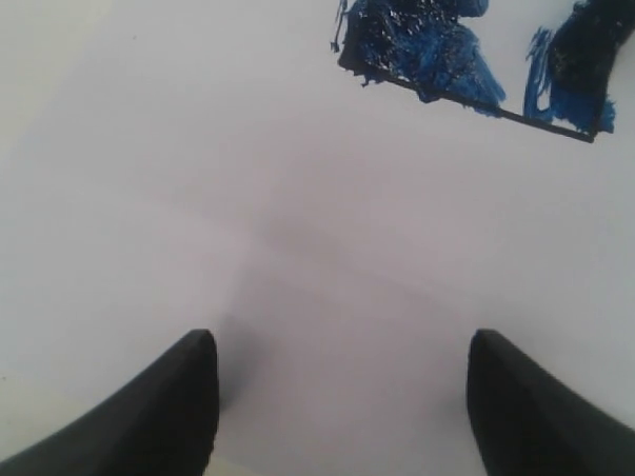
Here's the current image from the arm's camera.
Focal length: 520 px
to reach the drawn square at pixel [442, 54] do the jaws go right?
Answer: yes
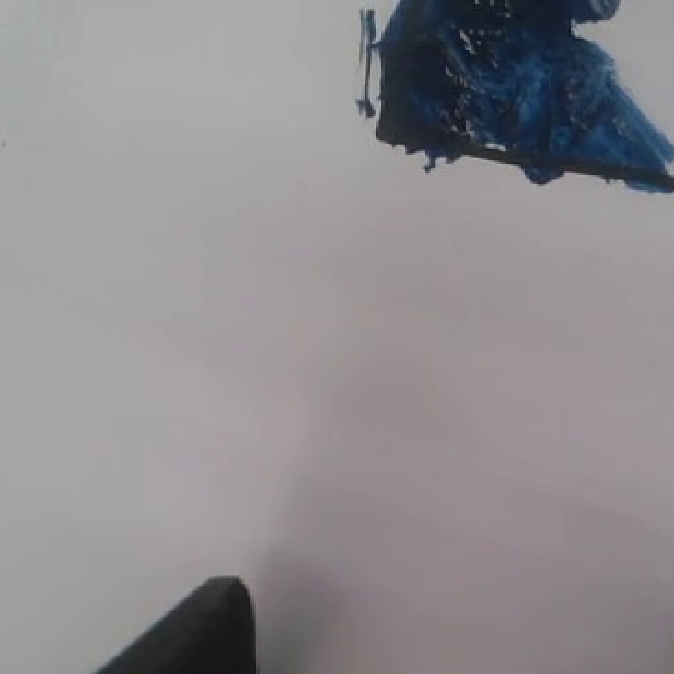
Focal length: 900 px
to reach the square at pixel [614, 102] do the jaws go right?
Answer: yes
